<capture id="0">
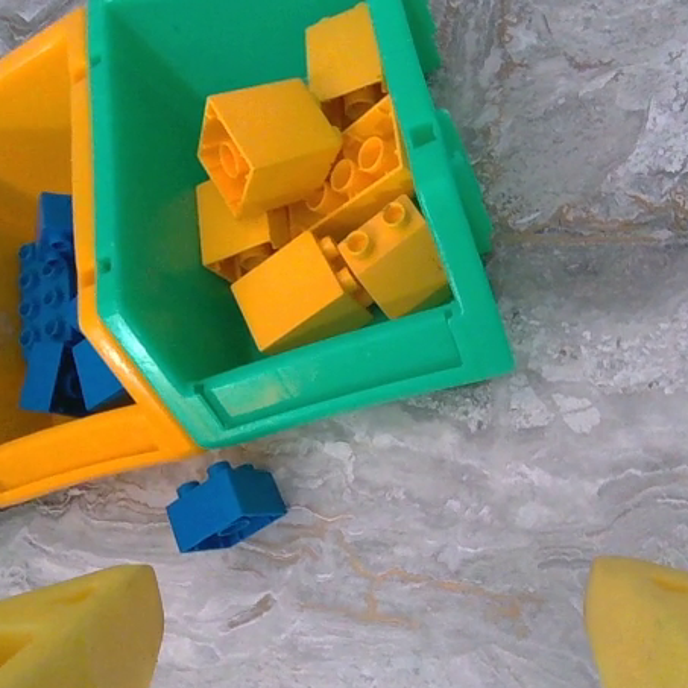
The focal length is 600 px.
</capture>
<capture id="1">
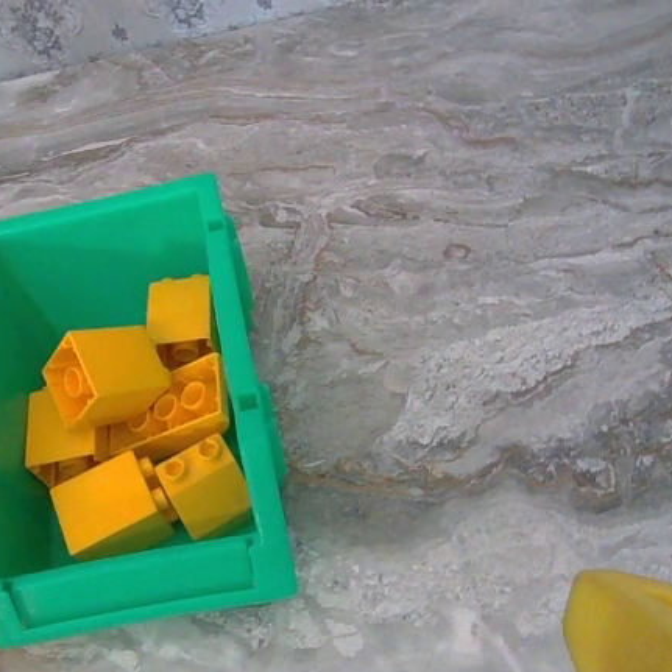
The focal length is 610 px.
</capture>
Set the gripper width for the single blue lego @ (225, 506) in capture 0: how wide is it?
0.042 m.
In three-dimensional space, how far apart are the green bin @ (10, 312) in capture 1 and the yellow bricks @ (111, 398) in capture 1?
0.079 m.
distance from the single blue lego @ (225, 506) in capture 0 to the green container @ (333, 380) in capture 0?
0.064 m.
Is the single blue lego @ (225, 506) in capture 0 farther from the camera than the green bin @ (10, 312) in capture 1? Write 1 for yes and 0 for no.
0
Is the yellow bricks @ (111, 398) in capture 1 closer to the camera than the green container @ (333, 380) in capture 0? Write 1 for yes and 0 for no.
0
